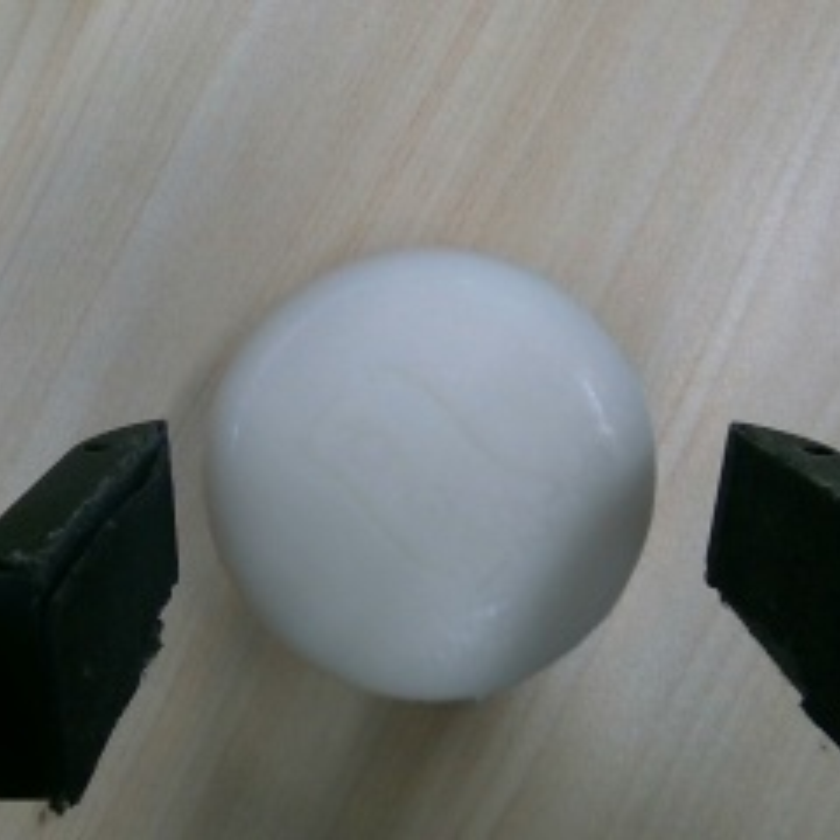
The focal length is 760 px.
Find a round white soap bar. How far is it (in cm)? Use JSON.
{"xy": [432, 453], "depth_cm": 10.1}
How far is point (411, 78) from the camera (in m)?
0.139
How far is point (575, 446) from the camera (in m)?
0.102
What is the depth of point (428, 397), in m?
0.101
